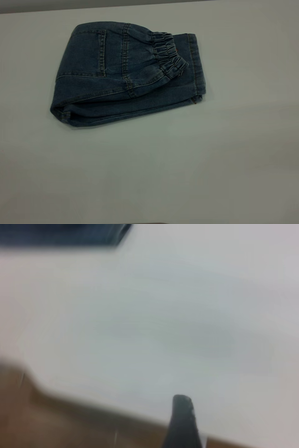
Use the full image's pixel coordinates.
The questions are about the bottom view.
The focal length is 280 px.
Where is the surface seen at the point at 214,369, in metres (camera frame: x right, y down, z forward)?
(0.093, 0.041, 0.391)

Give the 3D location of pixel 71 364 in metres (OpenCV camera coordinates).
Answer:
(-0.108, 0.037, 0.410)

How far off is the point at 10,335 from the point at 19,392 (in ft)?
0.307

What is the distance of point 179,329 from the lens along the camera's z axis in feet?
1.364

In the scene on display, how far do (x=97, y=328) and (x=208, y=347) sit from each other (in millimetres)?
165

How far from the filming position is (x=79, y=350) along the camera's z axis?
417 millimetres

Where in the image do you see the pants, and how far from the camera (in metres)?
[60,233], 0.489 metres

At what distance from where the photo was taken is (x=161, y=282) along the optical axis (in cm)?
44.5

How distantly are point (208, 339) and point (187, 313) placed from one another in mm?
50

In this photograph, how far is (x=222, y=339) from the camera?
40.4 cm

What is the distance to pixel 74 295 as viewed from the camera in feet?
1.473

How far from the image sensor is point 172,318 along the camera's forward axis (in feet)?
1.387

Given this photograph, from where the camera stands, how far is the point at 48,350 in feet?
1.383

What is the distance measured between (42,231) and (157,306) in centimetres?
24.5

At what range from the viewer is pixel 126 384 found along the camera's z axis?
39.2cm
